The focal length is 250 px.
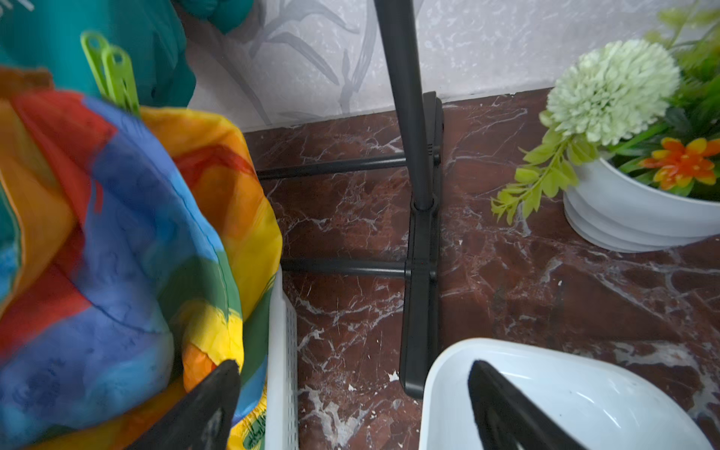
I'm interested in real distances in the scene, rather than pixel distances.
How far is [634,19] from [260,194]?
49.6cm

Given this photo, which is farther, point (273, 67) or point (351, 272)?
point (273, 67)

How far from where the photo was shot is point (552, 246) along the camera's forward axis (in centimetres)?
27.8

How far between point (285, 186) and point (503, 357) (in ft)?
1.296

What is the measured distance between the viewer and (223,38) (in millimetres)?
458

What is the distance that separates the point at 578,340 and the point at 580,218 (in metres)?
0.108

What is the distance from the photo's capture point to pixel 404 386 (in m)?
0.235

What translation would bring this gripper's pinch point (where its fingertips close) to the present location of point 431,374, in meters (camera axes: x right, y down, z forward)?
(0.066, 0.064, 0.114)

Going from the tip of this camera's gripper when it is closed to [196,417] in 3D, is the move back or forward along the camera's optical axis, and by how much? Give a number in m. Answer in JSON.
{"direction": "back", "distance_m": 0.026}

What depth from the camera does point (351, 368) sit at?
0.960ft

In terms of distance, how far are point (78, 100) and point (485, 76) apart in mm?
487

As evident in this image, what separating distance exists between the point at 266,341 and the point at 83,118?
0.614 feet

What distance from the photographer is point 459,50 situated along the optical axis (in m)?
0.391

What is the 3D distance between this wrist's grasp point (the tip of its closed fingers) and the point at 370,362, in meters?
0.217

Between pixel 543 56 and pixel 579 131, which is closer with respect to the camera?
pixel 579 131

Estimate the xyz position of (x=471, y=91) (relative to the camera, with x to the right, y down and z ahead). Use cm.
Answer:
(20.7, -21.5, 43.5)

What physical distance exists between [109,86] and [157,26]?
0.186 m

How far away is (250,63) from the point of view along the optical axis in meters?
0.488

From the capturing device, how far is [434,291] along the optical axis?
0.890 feet

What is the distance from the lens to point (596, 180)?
0.199 meters

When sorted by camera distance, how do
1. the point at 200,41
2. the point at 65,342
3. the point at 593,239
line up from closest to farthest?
the point at 65,342, the point at 593,239, the point at 200,41

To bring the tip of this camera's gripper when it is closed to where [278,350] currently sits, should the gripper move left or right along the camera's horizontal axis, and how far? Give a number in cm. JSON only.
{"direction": "left", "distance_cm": 6.4}

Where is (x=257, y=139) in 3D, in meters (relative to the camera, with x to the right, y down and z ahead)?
(-0.211, -0.180, 0.566)

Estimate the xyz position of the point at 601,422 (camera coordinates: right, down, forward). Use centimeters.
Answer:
(20.2, 14.8, 20.4)

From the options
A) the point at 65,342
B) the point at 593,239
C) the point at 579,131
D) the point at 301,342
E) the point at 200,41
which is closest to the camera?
the point at 65,342

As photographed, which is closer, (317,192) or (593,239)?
(593,239)

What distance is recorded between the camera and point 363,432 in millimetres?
262
